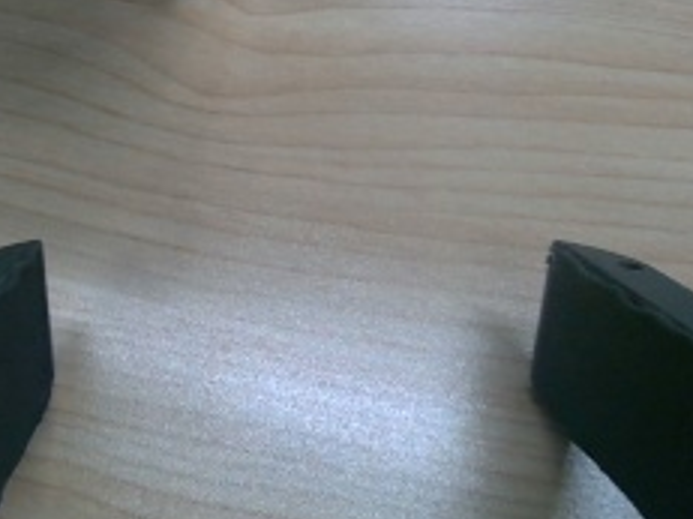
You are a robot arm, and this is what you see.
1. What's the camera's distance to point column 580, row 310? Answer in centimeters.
approx. 8.6 centimeters
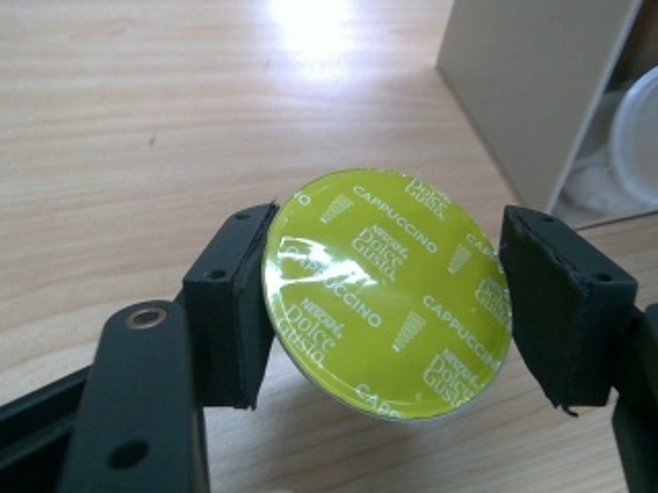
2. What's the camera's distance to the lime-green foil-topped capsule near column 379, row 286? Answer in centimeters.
approx. 7.6 centimeters
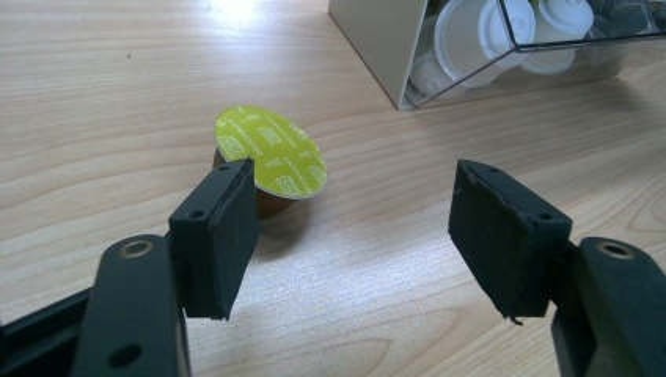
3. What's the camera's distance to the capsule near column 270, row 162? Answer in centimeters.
approx. 13.9 centimeters
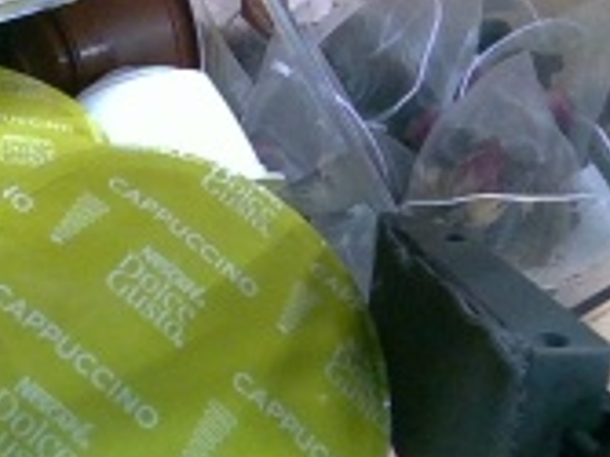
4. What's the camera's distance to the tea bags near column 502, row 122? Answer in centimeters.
approx. 19.0 centimeters
